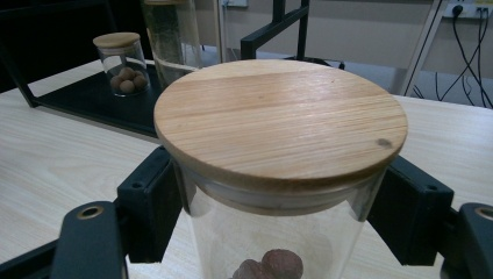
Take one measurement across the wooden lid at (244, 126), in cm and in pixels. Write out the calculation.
Actual span: about 5.3 cm
Edge pixels: (156, 126), (406, 126)
Span in pixels = 406 - 156 = 250 px
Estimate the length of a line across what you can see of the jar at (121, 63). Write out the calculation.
Actual span: about 6.2 cm
Edge pixels: (103, 68), (143, 59)
Span in pixels = sqrt((143 - 103)^2 + (68 - 59)^2) = 41 px
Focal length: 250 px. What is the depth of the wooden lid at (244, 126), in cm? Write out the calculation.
Distance from the camera = focal length * actual span / span in pixels = 250 * 5.3 / 250 = 5.3 cm
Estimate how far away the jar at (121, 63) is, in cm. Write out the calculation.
Distance from the camera = focal length * actual span / span in pixels = 250 * 6.2 / 41 = 37.8 cm
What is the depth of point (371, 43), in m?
1.393
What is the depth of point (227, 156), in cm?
4.6
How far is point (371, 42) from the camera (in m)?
1.391
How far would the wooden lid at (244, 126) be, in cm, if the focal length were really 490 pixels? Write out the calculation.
Distance from the camera = focal length * actual span / span in pixels = 490 * 5.3 / 250 = 10.4 cm
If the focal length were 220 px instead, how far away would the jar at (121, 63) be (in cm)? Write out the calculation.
Distance from the camera = focal length * actual span / span in pixels = 220 * 6.2 / 41 = 33.3 cm
